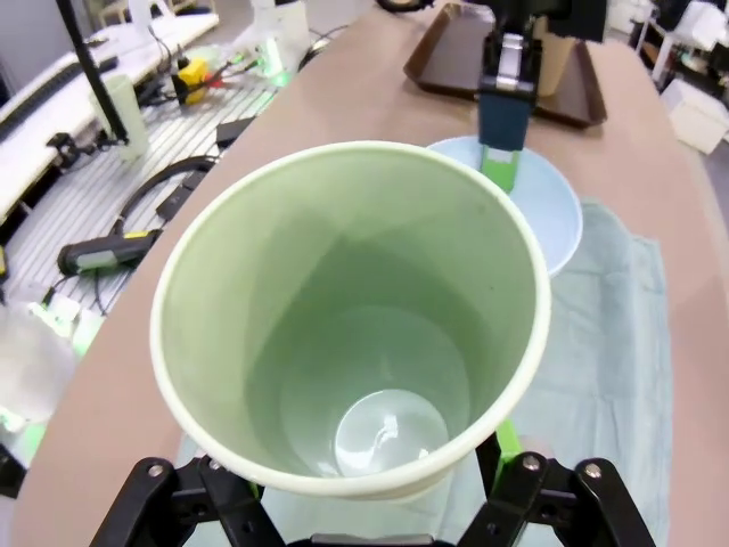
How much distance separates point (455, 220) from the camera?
111 mm

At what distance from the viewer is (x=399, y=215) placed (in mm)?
121

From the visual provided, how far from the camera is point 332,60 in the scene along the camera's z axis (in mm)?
584

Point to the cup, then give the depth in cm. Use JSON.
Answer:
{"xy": [352, 331], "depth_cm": 15.8}

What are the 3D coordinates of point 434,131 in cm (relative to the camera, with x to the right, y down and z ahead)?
(7.7, -18.0, 46.7)

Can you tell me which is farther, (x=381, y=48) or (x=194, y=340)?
(x=381, y=48)

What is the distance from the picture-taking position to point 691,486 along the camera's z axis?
0.23 metres

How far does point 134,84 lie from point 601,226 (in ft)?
3.30

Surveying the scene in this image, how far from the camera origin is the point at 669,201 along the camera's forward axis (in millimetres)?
406

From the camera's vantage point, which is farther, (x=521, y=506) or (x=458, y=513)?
(x=458, y=513)

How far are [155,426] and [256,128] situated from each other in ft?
1.21

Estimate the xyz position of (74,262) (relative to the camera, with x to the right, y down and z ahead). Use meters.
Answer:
(-0.436, -0.029, 0.501)

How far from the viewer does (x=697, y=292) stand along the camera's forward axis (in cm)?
33.1

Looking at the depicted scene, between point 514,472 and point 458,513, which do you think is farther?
point 458,513

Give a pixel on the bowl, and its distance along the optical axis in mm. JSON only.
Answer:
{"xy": [551, 210], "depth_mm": 242}

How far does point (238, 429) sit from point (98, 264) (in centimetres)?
54.6

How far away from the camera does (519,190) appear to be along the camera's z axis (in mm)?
262

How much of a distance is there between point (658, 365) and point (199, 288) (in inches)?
13.99

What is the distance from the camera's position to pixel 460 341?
0.467 feet
